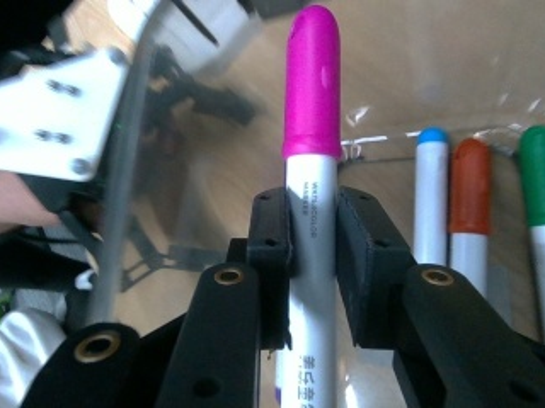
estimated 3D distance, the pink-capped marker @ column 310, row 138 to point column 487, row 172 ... 4.7 inches
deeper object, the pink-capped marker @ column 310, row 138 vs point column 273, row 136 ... Point column 273, row 136
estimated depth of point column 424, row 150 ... 7.3 inches
